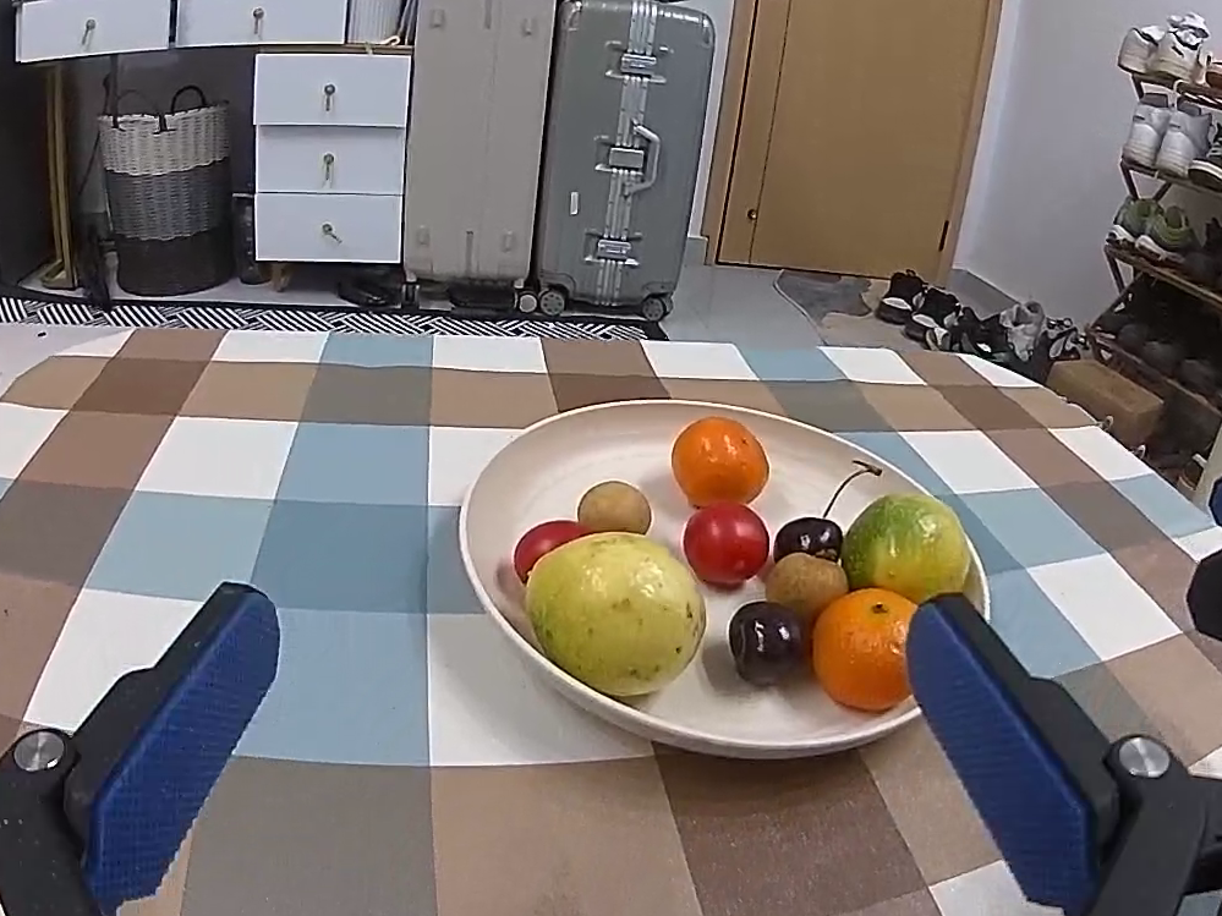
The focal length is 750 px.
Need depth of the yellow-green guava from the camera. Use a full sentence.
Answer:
The distance between the lens and the yellow-green guava is 9.3 in.
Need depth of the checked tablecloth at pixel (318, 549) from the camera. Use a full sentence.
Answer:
The distance between the lens and the checked tablecloth is 12.5 in.
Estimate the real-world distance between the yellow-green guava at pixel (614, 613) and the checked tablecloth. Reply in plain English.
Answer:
Straight-line distance, the yellow-green guava to the checked tablecloth: 6.0 in.
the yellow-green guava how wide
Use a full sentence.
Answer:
To fit around the yellow-green guava, the fingers should spread 2.4 in.
